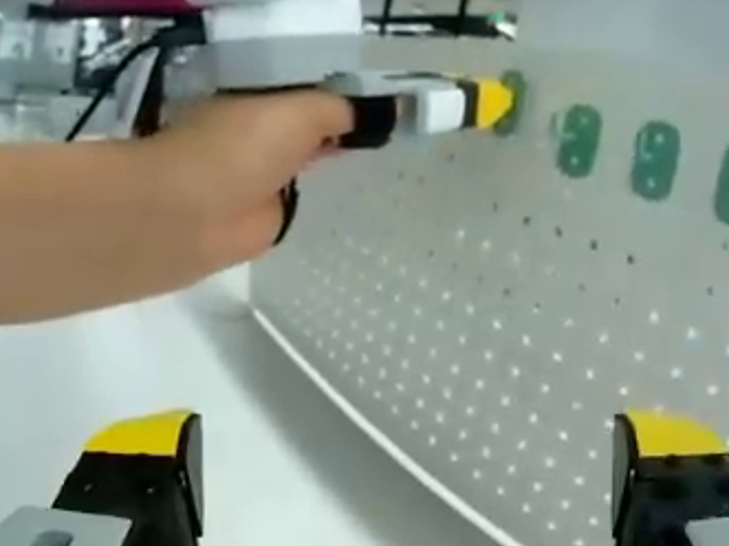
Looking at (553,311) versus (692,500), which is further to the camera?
(553,311)

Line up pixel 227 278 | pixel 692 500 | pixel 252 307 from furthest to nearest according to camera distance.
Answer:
pixel 227 278 > pixel 252 307 > pixel 692 500

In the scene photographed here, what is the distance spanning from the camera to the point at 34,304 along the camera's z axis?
143 millimetres

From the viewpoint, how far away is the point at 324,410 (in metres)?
0.478

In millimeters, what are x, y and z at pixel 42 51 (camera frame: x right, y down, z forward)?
(-3697, -2259, 3881)

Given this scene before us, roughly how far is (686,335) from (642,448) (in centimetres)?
17.1

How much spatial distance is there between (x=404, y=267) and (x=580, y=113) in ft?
0.637

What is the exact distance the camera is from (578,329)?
27.0 cm

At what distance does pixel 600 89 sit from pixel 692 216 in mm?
94

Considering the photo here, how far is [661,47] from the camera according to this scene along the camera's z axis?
2.006 meters

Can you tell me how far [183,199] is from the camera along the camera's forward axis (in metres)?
0.159

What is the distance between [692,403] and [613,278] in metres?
0.092

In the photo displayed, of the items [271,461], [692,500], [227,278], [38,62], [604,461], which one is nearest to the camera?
[692,500]

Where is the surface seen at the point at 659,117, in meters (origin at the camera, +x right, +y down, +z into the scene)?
(0.162, -0.081, 0.209)

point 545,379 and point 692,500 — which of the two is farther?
point 545,379

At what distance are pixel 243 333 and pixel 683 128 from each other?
534 mm

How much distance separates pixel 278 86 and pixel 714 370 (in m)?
0.264

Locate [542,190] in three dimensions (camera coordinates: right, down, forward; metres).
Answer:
(0.113, -0.051, 0.278)

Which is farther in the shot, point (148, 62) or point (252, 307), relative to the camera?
point (148, 62)

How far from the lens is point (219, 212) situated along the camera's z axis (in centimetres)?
17.0

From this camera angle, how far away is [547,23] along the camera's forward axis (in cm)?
240.6

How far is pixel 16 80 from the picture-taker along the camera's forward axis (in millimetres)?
3831

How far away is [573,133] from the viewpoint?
0.254m
